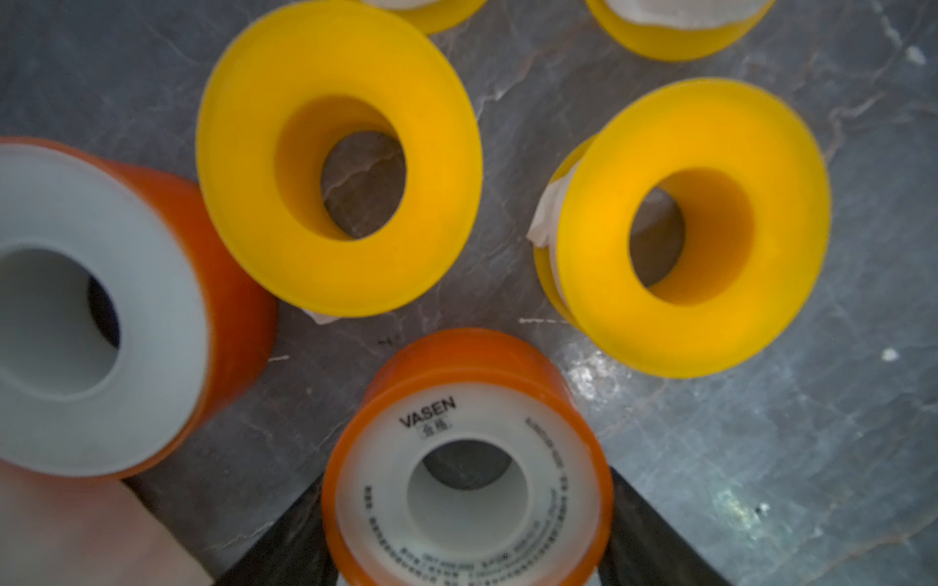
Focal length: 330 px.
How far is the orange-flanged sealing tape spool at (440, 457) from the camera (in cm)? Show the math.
Physical size ≈ 6.0 cm
Opposite edges: (330, 457), (604, 457)
Size in the image = 604 − 330 = 274 px
Depth = focal length × physical size / size in the image = 330 × 6.0 / 274 = 7.2 cm
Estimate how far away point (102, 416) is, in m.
0.07
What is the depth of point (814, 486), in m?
0.11
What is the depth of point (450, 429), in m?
0.07
